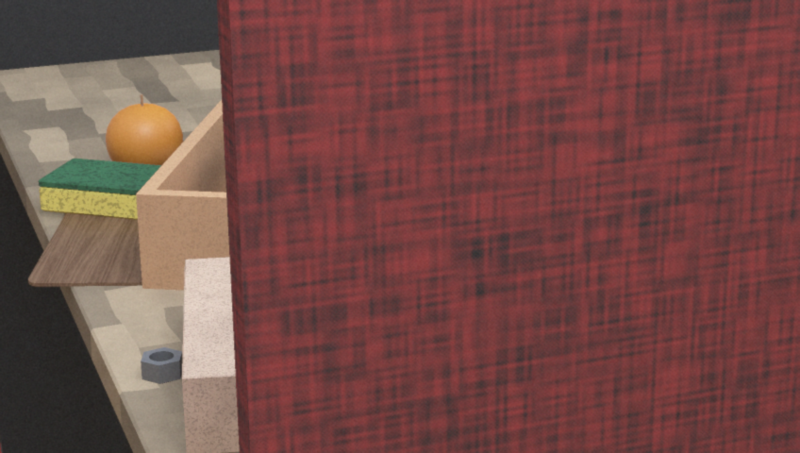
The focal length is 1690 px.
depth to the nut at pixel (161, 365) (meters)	1.11
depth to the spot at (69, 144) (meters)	1.62
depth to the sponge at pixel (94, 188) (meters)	1.41
